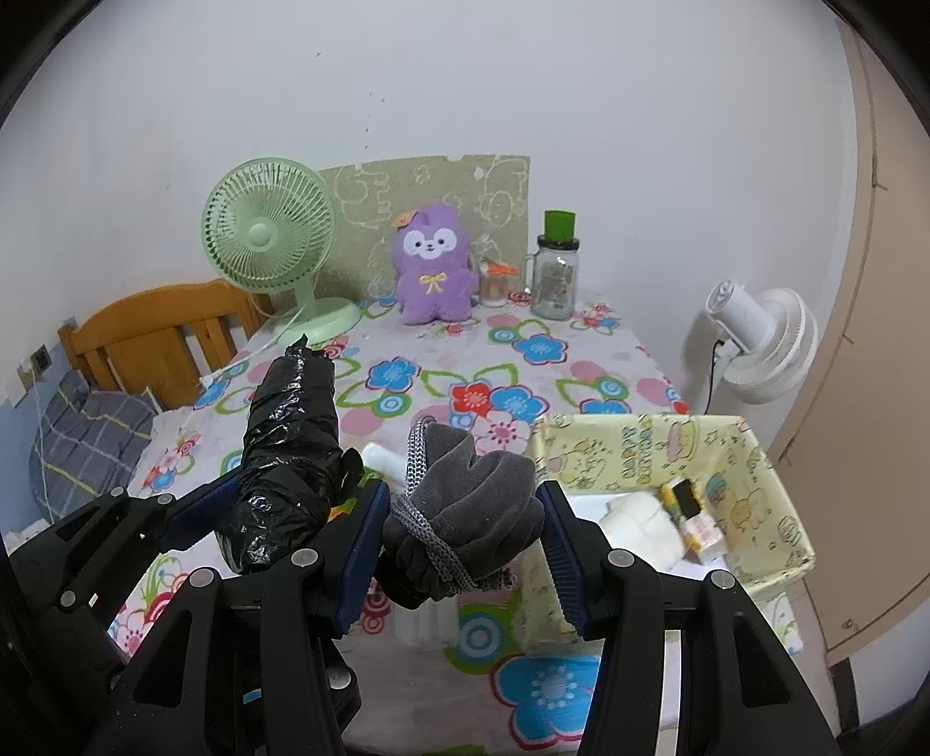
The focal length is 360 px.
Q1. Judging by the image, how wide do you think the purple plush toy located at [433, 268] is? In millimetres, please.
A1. Maybe 130 mm.

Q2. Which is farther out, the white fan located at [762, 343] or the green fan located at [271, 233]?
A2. The more distant is the white fan.

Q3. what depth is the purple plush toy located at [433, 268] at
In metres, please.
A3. Maybe 0.565 m.

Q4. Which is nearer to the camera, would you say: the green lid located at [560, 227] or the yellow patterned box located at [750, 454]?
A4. The yellow patterned box, I think.

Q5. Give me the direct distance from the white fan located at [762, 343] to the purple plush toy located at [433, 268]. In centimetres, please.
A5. ~69.3 cm

